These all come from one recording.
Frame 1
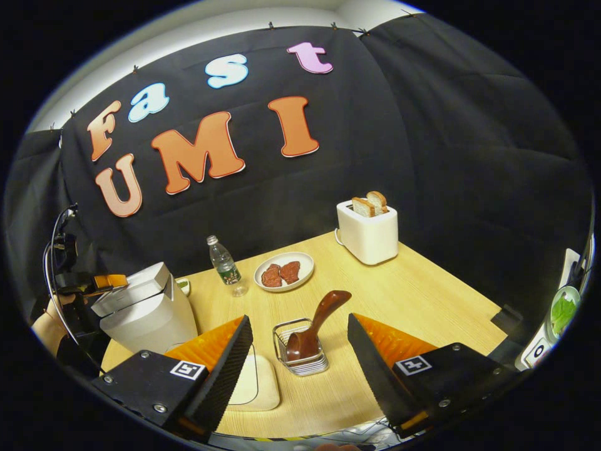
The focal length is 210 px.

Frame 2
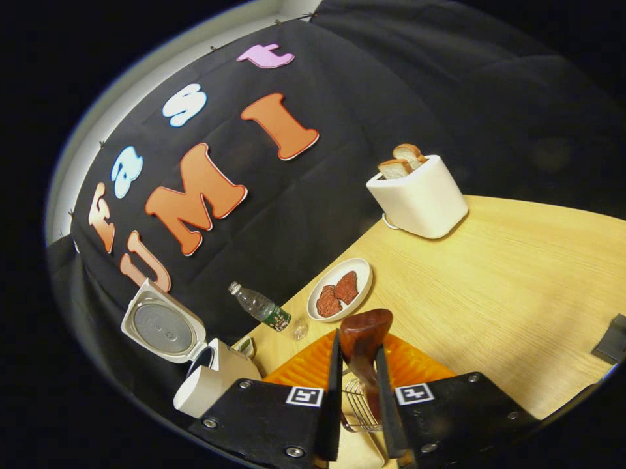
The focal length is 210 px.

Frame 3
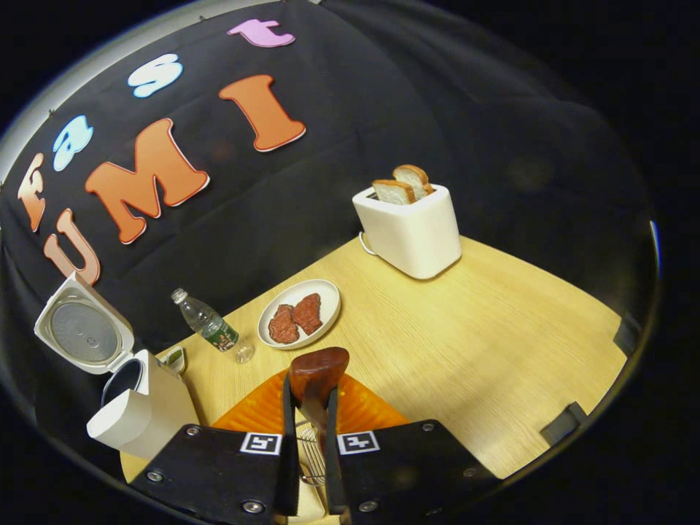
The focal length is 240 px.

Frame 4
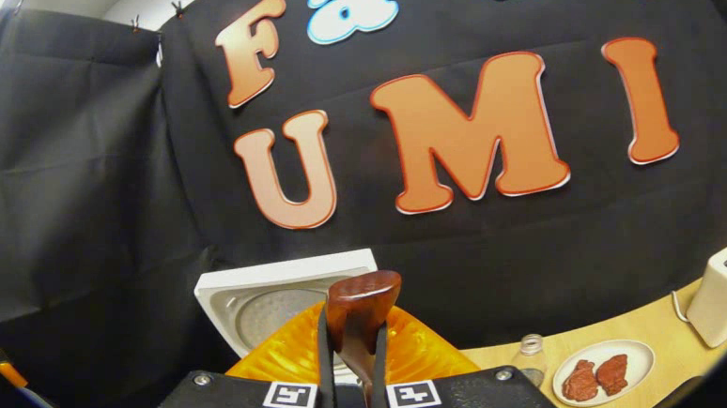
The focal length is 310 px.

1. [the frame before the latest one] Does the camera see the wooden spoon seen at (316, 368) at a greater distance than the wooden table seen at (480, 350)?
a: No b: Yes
a
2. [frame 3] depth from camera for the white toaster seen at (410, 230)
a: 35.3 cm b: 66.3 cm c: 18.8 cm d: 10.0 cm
a
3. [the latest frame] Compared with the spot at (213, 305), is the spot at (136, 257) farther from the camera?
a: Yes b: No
a
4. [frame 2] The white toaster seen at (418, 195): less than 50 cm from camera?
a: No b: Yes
b
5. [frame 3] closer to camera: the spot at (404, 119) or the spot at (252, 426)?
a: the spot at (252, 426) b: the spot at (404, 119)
a
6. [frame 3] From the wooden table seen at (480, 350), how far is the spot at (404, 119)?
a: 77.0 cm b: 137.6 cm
a
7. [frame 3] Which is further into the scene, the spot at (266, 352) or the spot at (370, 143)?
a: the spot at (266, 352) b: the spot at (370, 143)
b
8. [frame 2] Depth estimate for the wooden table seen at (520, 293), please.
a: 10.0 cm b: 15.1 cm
b
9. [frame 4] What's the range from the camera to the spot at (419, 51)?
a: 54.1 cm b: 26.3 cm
a
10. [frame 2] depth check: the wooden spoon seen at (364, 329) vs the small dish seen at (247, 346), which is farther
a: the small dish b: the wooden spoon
a
